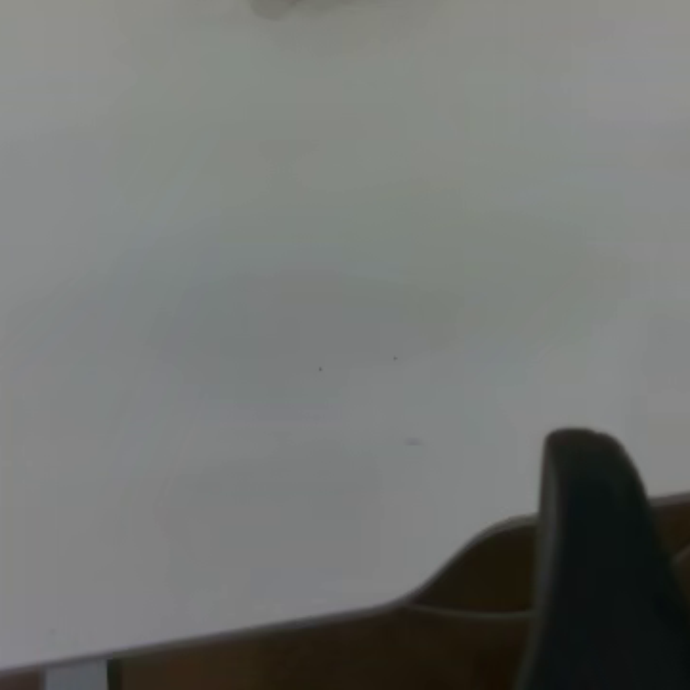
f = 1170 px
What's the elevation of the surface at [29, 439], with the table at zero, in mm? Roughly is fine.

around 0mm

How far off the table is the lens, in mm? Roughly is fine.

around 453mm

